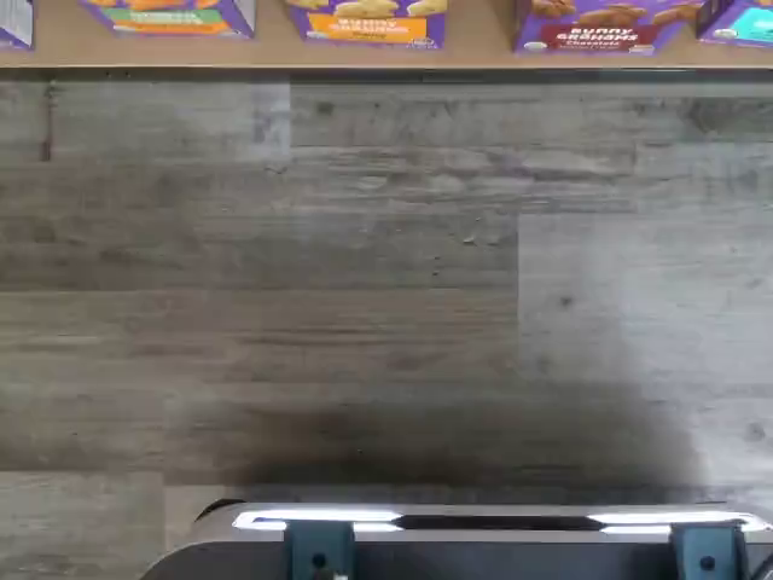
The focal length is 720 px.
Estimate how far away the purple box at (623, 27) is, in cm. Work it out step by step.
Physical size ≈ 13.9 cm
Edges: (518, 27), (680, 27)
Size in pixels = 680 - 518 = 162 px
Distance from the camera = focal length * physical size / size in pixels = 720 * 13.9 / 162 = 61.8 cm
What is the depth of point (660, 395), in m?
0.794
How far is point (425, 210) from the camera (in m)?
0.798
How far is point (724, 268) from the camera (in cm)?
79.0
